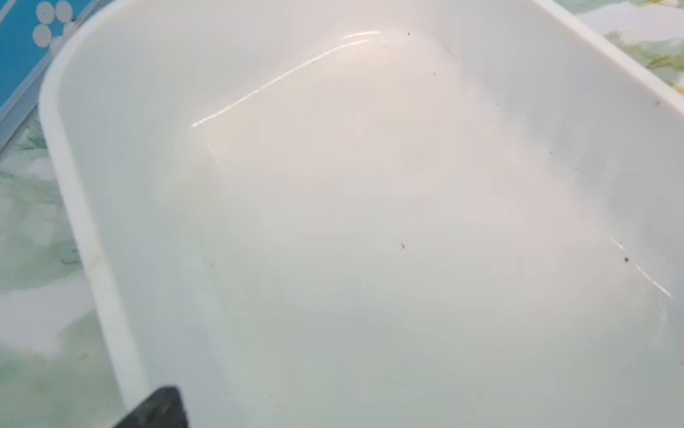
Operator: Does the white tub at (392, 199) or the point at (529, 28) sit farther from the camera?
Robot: the white tub at (392, 199)
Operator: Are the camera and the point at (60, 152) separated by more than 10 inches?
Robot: no
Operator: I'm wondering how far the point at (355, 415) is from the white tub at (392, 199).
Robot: ~3.0 inches
